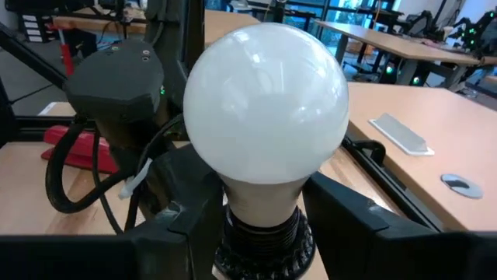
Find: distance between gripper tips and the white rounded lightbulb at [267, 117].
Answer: roughly 4.5 centimeters
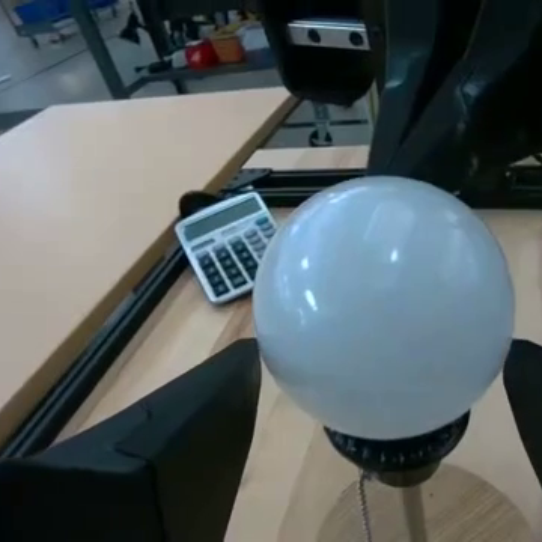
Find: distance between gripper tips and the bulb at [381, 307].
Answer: roughly 2.1 centimeters
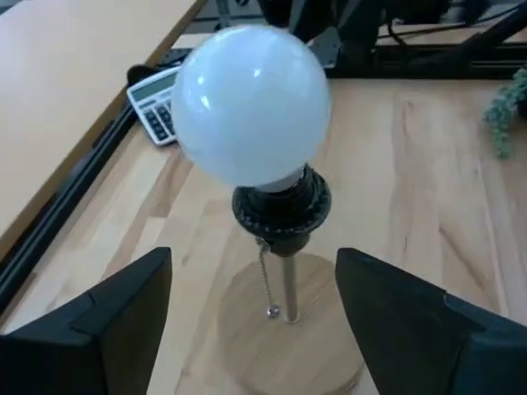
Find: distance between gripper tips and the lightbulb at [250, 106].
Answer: roughly 5.1 centimeters
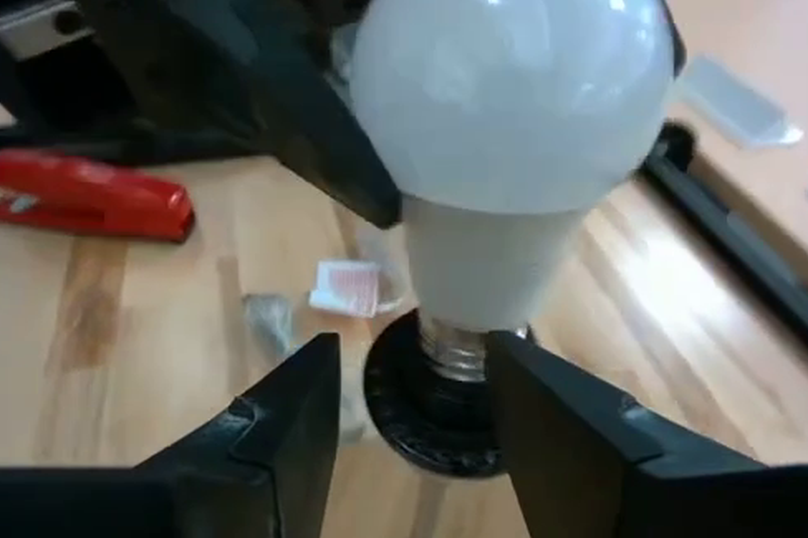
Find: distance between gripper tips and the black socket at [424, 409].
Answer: roughly 3.9 centimeters
